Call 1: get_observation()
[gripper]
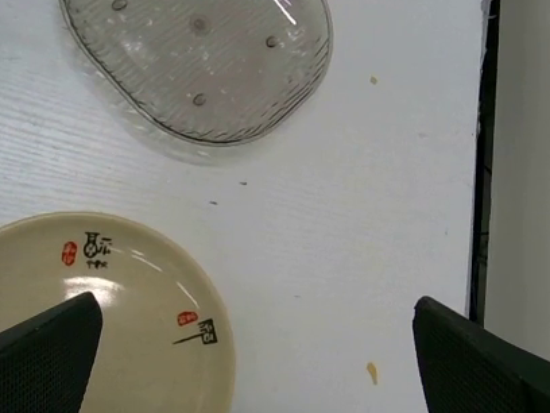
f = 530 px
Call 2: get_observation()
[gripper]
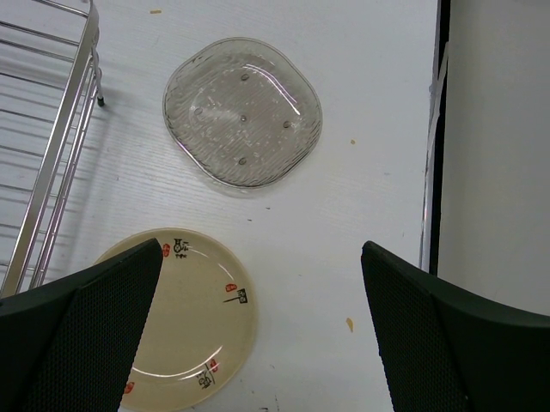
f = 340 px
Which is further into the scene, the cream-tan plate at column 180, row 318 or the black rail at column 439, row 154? the black rail
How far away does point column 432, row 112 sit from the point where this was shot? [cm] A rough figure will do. 41 centimeters
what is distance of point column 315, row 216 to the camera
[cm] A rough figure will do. 35 centimeters
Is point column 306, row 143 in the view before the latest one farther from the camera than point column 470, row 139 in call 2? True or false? false
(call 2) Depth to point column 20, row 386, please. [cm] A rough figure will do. 7 centimeters
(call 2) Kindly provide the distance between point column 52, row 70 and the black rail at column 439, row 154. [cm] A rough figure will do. 43 centimeters
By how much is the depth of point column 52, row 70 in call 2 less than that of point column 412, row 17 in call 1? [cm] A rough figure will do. 8 centimeters
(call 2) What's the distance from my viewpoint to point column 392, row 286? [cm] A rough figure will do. 11 centimeters
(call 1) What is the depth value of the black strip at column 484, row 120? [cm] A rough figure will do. 43 centimeters
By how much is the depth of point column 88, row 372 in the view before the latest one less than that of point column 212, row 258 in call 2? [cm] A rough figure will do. 17 centimeters
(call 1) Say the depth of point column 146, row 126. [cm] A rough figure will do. 29 centimeters
